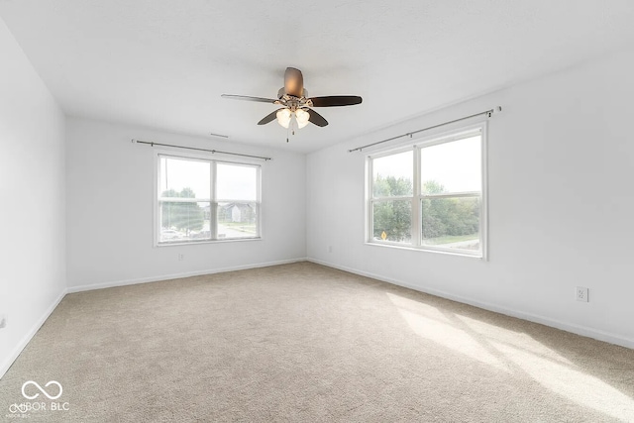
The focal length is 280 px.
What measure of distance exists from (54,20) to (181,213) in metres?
3.21

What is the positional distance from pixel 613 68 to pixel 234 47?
322 cm

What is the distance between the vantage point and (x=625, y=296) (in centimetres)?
229

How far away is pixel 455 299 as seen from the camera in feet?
11.3

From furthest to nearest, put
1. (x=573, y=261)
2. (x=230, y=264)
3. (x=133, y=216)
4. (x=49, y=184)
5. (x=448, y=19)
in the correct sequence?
(x=230, y=264)
(x=133, y=216)
(x=49, y=184)
(x=573, y=261)
(x=448, y=19)

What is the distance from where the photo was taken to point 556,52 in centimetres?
234

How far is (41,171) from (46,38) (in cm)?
134

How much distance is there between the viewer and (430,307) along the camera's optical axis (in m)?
3.22

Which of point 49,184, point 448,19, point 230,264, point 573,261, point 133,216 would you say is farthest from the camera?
point 230,264

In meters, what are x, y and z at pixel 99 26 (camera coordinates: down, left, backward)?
(-1.36, 1.60, -2.03)

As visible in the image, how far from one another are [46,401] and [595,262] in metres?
4.19

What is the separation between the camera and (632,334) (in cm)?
226

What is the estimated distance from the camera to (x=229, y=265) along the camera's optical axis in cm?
521

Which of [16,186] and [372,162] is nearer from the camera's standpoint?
[16,186]

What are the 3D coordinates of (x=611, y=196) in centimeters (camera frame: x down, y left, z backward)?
(-13, -252, -236)

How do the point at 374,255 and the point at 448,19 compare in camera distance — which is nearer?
the point at 448,19

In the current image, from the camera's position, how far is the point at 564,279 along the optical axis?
8.56ft

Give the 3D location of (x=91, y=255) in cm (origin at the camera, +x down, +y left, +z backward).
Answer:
(63, 327, -400)

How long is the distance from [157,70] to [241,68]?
827 millimetres

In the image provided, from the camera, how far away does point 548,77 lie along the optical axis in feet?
8.87

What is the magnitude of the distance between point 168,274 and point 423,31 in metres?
4.79

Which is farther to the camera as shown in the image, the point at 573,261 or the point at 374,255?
the point at 374,255

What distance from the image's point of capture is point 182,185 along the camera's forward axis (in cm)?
479
